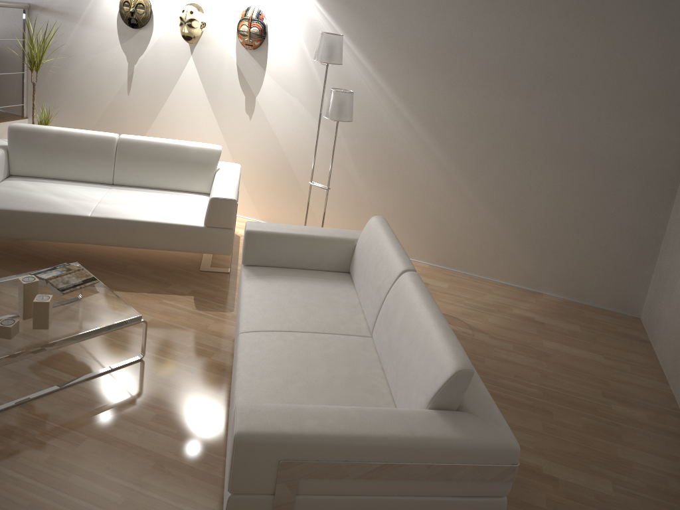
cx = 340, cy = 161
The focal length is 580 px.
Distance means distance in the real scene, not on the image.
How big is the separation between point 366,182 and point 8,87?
3.56 m

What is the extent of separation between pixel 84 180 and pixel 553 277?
11.4 feet

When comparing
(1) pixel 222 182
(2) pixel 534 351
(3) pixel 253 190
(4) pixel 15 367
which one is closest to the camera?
(4) pixel 15 367

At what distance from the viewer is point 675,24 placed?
3.80 m

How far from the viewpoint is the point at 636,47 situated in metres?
3.89

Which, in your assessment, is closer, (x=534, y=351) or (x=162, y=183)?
(x=534, y=351)

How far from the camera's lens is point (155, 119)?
5.09 meters

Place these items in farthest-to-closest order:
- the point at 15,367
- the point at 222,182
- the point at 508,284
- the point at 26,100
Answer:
the point at 26,100
the point at 508,284
the point at 222,182
the point at 15,367

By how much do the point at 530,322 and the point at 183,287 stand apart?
228cm

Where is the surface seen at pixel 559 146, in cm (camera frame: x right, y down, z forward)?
(157, -11, 415)

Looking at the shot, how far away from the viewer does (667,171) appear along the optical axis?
3976mm

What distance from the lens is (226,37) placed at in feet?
15.6

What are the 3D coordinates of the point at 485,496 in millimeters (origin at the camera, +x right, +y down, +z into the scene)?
(465, 1066, 1854)

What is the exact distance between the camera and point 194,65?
16.0 ft

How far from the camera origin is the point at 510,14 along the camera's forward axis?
4.08m

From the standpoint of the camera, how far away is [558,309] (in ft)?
13.6

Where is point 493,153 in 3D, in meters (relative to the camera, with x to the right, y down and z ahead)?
(1.13, -0.07, 4.29)

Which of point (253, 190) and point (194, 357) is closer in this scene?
point (194, 357)

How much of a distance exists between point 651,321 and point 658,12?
6.76 feet

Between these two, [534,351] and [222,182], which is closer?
[534,351]

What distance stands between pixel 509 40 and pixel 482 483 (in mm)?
3051

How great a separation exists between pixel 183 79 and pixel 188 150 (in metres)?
0.97

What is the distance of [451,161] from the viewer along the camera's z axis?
173 inches
